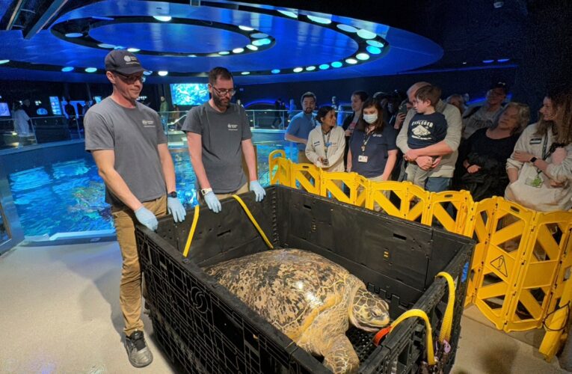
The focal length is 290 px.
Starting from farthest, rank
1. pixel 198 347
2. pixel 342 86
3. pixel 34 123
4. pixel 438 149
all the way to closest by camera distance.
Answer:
pixel 342 86 → pixel 34 123 → pixel 438 149 → pixel 198 347

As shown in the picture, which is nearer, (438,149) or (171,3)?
(438,149)

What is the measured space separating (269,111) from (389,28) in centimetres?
695

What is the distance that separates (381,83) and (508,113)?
1260 centimetres

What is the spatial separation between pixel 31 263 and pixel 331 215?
3.21 m

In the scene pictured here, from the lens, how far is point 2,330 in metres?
2.16

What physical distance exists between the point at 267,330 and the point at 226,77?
1.88 metres

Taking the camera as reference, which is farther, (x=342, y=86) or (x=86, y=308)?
(x=342, y=86)

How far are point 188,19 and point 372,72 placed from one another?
9381 mm

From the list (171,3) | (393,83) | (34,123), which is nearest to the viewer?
(171,3)

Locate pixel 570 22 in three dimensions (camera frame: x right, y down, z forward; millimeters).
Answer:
(3380, -1961, 3408)

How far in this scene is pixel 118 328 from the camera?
2168mm

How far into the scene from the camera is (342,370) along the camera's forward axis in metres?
1.29

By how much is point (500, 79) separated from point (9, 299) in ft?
39.5

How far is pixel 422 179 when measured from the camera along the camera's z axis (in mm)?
2994

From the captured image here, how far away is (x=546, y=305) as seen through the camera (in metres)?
2.11

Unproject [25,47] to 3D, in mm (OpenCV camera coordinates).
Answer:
(-7712, -4133, 8492)

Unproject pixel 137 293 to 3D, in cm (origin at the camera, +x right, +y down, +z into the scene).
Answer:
(-98, 70, 189)

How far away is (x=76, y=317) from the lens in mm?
2281

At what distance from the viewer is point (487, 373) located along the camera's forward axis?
70.7 inches

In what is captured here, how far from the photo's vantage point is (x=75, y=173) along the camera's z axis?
9766mm

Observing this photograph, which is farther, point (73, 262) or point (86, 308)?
point (73, 262)

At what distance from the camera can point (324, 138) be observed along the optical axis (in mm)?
3537
